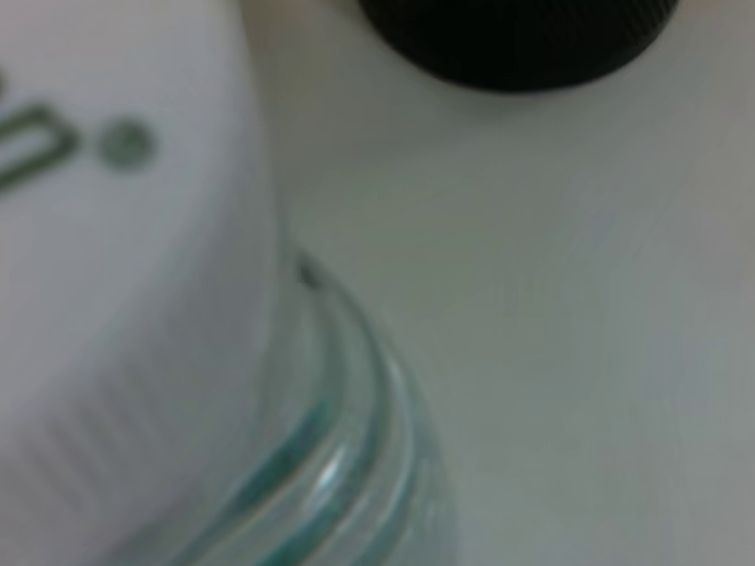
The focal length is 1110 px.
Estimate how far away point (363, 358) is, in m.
0.226
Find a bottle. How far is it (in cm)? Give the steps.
Location: (511, 13)
Opposite edges: (367, 12), (670, 12)
Size in the image = 670 - 367 = 303 px
Physical size ~ 6.7 cm
Distance from the camera = focal length * physical size / size in the image = 1110 * 6.7 / 303 = 24.5 cm
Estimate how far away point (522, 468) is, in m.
0.221
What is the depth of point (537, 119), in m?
0.250
